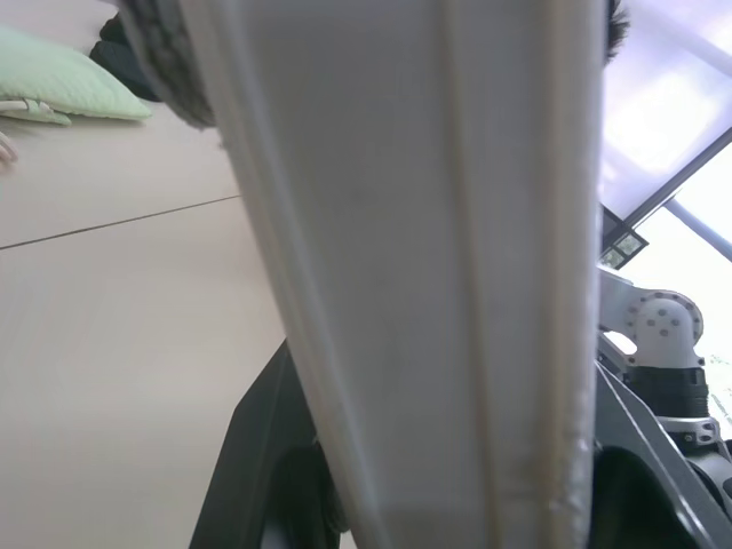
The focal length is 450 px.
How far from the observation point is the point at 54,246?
28.0 centimetres

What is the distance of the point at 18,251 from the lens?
264mm

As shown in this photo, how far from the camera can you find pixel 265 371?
75mm

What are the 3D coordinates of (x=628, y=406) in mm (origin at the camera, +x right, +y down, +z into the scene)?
(41, 20, 70)

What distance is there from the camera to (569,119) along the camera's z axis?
0.170ft

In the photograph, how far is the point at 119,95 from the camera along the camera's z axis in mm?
386

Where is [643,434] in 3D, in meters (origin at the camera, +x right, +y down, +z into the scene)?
(0.041, 0.023, 0.066)

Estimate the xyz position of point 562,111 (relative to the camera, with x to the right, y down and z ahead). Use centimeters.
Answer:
(2.3, -1.9, 5.2)

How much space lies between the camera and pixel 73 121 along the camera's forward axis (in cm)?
35.8

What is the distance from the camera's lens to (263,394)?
6.9 centimetres

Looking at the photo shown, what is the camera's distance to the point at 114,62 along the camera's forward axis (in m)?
0.394

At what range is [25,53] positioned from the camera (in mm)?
332
